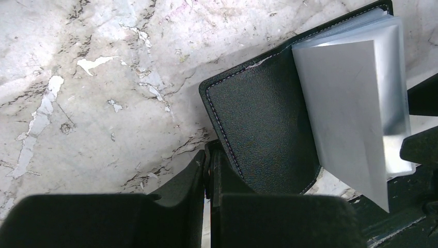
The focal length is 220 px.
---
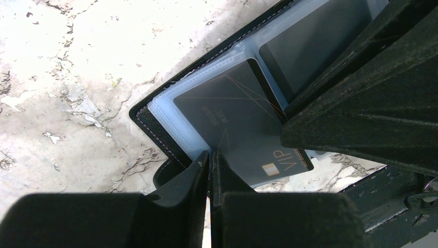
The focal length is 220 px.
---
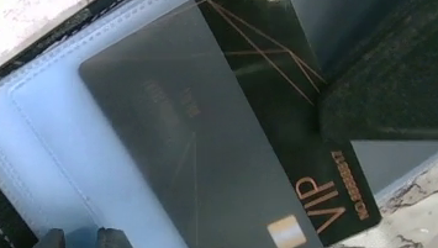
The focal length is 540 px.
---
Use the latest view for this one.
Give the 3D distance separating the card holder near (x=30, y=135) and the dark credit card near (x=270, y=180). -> 6.8 cm.
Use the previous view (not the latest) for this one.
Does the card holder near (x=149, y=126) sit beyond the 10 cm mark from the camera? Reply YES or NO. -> YES.
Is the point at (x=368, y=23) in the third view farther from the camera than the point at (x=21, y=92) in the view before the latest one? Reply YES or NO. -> YES.
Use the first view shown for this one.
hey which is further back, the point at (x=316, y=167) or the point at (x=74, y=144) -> The point at (x=316, y=167).
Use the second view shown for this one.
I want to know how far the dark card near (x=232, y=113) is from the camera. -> 13.7 cm.
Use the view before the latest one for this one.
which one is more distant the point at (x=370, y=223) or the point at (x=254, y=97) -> The point at (x=370, y=223).
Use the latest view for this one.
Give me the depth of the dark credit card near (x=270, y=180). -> 15.6 cm.
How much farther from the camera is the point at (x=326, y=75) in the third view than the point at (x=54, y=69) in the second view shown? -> 3.8 cm.
